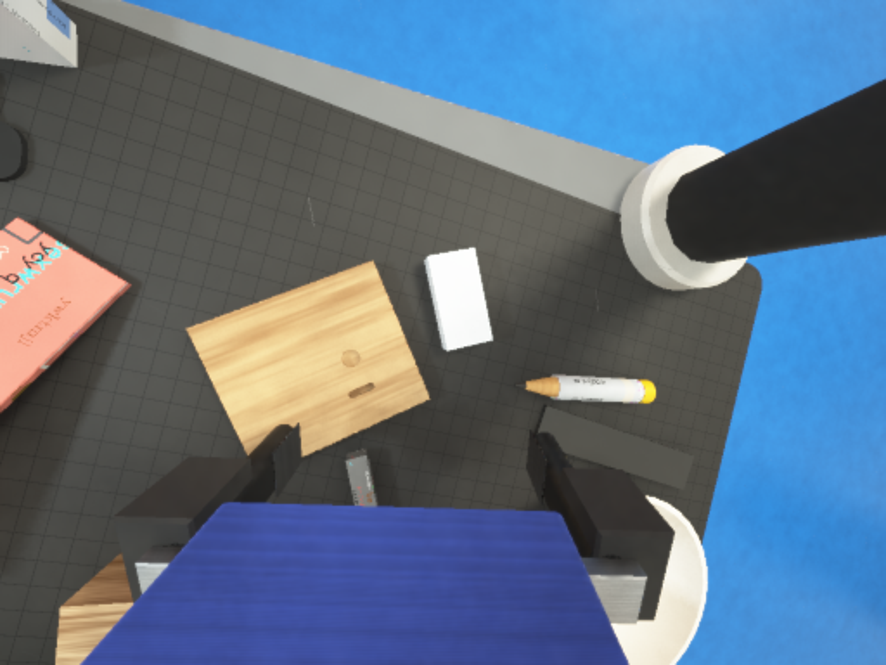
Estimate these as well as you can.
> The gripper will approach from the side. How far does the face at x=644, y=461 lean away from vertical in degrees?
About 90°.
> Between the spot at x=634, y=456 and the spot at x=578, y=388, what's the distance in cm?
About 7.1 cm.
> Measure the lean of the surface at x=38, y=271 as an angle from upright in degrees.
About 77°.
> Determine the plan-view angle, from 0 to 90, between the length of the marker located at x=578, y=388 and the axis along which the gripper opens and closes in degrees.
About 3°.
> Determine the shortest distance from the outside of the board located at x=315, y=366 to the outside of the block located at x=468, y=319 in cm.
About 1.9 cm.
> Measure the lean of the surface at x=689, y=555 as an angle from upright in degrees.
About 26°.
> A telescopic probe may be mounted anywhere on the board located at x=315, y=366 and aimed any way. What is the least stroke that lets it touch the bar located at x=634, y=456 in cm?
About 7.3 cm.
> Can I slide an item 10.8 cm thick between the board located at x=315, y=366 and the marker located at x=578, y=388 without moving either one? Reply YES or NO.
NO.
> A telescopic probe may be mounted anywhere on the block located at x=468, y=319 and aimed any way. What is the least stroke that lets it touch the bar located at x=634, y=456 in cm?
About 5.8 cm.
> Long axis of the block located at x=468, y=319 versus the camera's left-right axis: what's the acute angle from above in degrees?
About 78°.
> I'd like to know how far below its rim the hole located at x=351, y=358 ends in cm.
About 0.3 cm.
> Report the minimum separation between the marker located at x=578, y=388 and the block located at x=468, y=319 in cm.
About 3.2 cm.
